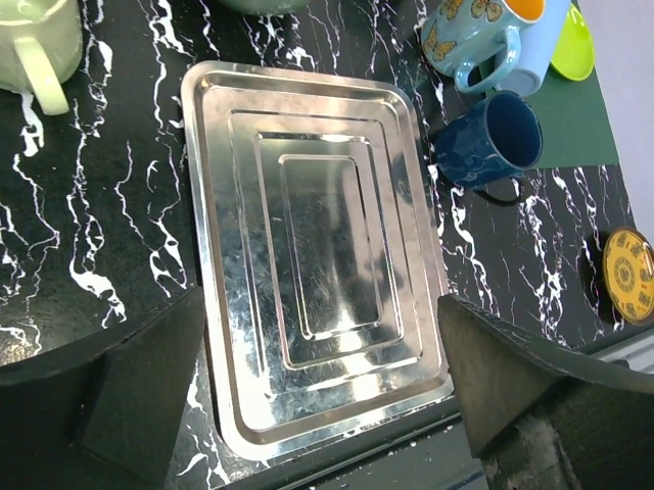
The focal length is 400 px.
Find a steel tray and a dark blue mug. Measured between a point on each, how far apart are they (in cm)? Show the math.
Steel tray: at (321, 260), depth: about 38.4 cm
Dark blue mug: at (486, 155), depth: about 41.1 cm
Gap in the image plane: about 20.2 cm
Depth gap = 41.1 - 38.4 = 2.7 cm
Straight-line distance = sqrt(gap in the image plane^2 + depth gap^2) = sqrt(20.2^2 + 2.7^2) = 20.4 cm
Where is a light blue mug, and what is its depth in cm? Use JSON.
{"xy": [464, 33], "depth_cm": 44.1}
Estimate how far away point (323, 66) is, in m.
0.424
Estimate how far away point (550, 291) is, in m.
0.533
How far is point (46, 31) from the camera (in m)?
0.240
